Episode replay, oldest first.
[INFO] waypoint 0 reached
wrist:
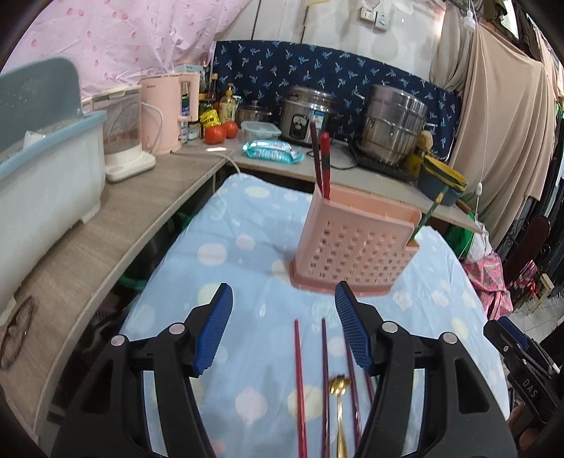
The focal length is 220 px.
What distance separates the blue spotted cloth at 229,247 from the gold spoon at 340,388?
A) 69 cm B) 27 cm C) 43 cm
B) 27 cm
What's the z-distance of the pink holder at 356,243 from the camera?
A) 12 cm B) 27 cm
B) 27 cm
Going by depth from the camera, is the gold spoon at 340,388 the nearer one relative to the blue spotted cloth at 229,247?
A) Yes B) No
A) Yes
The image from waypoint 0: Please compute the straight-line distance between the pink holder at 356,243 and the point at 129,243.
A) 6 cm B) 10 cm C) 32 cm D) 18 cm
C) 32 cm
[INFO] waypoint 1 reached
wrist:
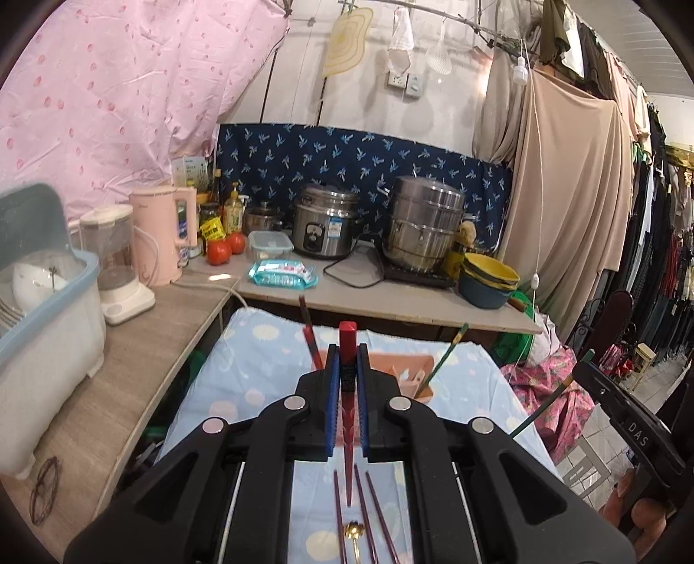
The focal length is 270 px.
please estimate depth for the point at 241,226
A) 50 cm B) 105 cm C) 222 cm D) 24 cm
B) 105 cm
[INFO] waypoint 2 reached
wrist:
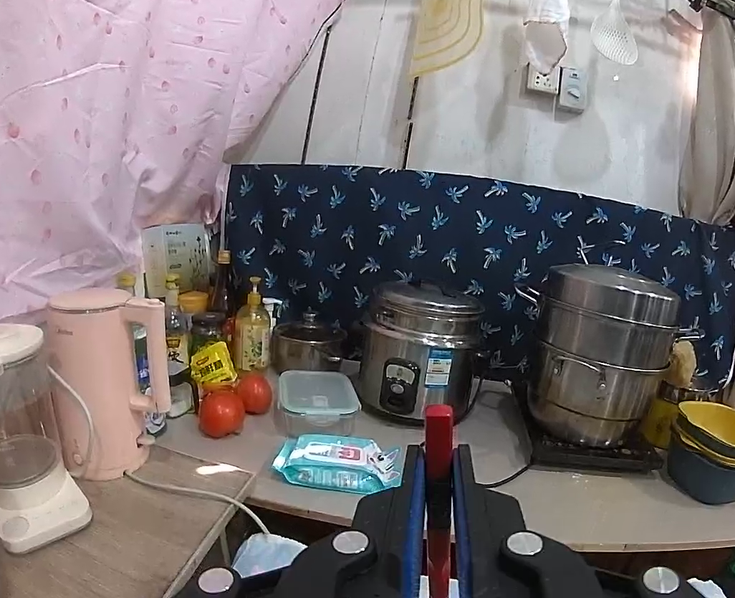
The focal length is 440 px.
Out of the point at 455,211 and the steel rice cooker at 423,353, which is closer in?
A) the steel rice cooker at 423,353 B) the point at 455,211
A) the steel rice cooker at 423,353
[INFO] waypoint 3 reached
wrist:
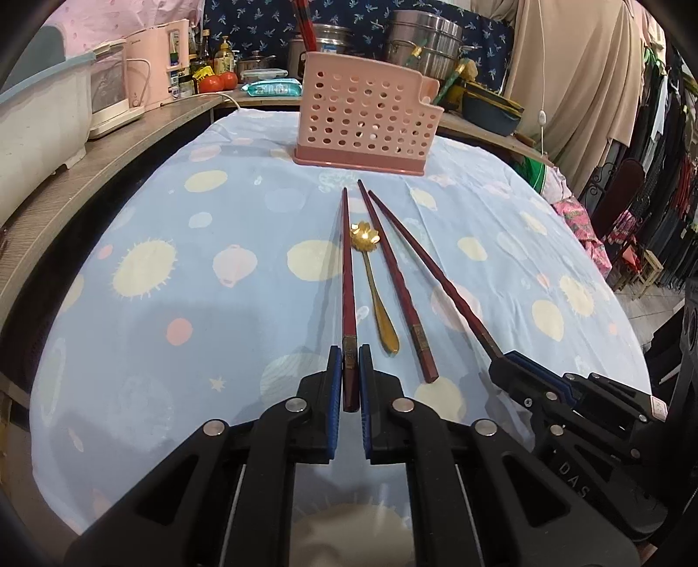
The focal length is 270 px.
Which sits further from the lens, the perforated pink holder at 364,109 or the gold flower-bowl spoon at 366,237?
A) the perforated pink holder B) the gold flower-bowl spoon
A) the perforated pink holder
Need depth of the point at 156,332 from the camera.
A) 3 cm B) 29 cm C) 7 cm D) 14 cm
D) 14 cm
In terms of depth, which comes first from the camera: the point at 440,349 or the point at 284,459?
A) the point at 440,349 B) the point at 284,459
B) the point at 284,459
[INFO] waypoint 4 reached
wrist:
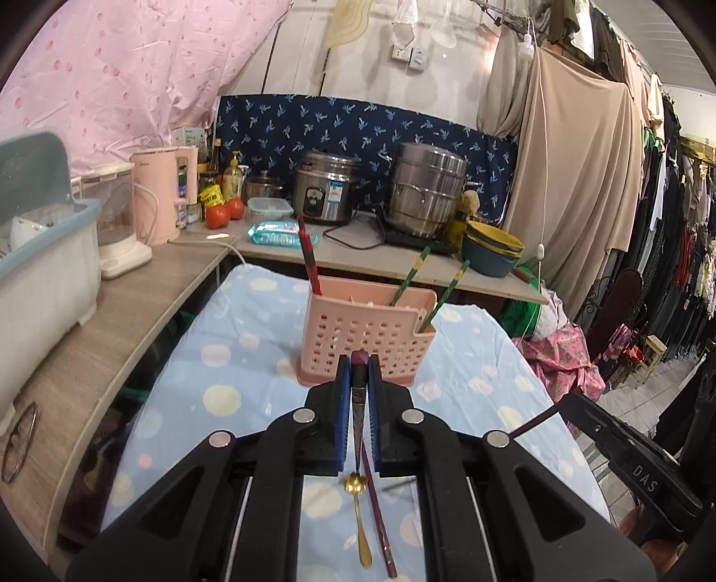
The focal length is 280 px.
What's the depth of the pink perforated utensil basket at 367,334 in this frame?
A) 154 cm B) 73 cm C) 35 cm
C) 35 cm
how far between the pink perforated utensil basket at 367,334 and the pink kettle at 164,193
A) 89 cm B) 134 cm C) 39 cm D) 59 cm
D) 59 cm
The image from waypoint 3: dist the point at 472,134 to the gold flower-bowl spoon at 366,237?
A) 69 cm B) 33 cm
A) 69 cm
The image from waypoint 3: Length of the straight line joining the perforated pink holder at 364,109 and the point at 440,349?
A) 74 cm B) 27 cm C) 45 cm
B) 27 cm
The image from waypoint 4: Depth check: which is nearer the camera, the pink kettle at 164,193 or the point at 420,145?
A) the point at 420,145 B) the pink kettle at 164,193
B) the pink kettle at 164,193
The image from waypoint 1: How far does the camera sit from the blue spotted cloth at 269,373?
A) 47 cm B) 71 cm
A) 47 cm
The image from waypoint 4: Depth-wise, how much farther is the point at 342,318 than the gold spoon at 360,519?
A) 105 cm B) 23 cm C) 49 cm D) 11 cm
D) 11 cm
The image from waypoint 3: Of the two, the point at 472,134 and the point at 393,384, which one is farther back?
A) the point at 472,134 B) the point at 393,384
A) the point at 472,134
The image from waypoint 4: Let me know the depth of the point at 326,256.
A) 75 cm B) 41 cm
A) 75 cm
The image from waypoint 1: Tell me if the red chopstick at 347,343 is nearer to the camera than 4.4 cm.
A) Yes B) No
B) No
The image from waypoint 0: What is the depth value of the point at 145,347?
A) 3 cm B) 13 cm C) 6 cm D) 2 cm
C) 6 cm
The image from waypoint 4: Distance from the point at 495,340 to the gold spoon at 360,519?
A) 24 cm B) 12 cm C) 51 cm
C) 51 cm
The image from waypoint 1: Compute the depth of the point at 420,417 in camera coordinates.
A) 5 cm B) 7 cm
B) 7 cm
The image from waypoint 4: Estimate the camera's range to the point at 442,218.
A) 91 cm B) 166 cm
A) 91 cm
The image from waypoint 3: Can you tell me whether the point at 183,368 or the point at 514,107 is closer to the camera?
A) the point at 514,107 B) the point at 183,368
B) the point at 183,368
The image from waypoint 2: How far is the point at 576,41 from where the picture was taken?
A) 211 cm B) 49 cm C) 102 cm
C) 102 cm
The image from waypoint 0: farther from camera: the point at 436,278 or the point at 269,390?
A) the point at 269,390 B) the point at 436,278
B) the point at 436,278
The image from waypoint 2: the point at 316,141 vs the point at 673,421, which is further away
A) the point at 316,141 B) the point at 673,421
A) the point at 316,141
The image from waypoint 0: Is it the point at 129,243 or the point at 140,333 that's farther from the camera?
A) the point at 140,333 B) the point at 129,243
B) the point at 129,243
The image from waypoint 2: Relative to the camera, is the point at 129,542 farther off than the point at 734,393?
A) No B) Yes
A) No
